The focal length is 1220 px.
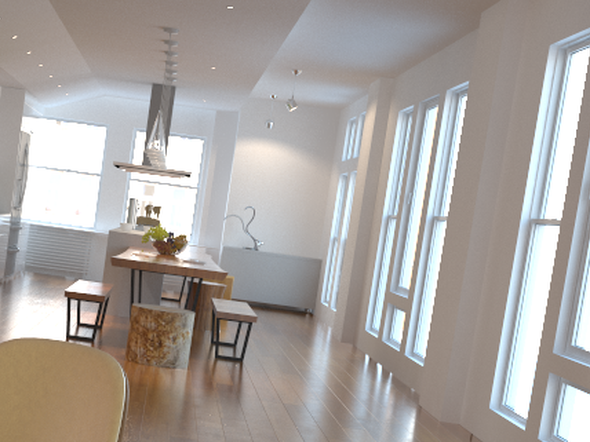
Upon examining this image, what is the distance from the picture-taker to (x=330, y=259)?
617 inches

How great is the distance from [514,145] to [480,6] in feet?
3.86

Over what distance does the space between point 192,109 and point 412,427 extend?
10.0 metres

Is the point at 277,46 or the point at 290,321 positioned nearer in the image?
the point at 277,46

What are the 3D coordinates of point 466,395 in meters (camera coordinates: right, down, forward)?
(1.09, 1.12, 7.90)

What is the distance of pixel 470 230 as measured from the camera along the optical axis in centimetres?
796

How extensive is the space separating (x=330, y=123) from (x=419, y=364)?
7541 mm

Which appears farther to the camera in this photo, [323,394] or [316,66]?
[316,66]

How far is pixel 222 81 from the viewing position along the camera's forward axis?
13.2 m

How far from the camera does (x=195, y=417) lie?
6649 mm

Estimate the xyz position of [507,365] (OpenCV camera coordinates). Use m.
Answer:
(1.24, 0.85, 7.33)

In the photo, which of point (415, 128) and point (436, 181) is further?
point (415, 128)

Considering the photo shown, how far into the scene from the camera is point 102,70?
44.5ft

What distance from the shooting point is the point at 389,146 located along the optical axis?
40.3 feet

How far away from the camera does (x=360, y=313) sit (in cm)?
1248

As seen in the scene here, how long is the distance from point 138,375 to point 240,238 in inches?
334

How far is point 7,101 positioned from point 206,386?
7192 millimetres

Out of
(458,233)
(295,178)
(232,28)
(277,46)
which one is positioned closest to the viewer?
(458,233)

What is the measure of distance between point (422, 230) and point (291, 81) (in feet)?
14.4

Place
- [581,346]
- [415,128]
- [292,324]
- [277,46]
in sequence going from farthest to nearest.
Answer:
1. [292,324]
2. [415,128]
3. [277,46]
4. [581,346]

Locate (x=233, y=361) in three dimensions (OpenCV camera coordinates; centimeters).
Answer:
(-48, 110, 959)

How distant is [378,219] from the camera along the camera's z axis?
40.3ft

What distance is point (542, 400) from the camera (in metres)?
6.42
